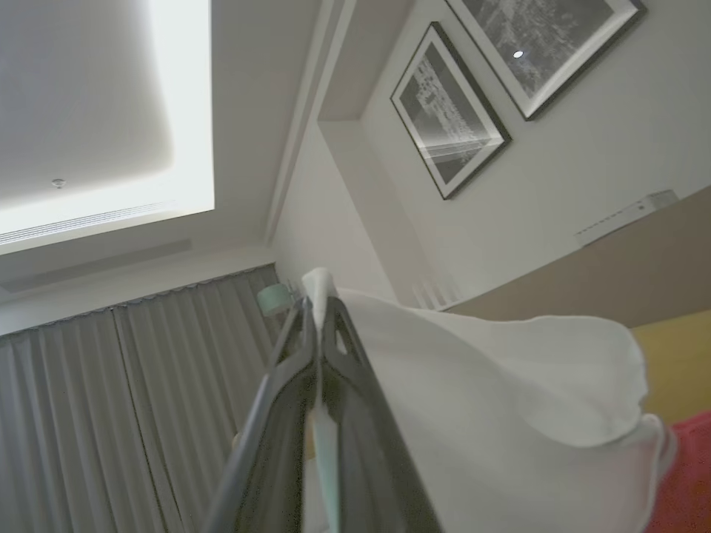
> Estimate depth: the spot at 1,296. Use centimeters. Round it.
I'd estimate 263 centimeters.
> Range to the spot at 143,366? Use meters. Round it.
About 2.90 meters from the camera.
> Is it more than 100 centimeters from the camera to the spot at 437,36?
Yes
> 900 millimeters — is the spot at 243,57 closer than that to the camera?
No
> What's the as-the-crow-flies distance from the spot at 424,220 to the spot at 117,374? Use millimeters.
Close to 2781 millimeters.
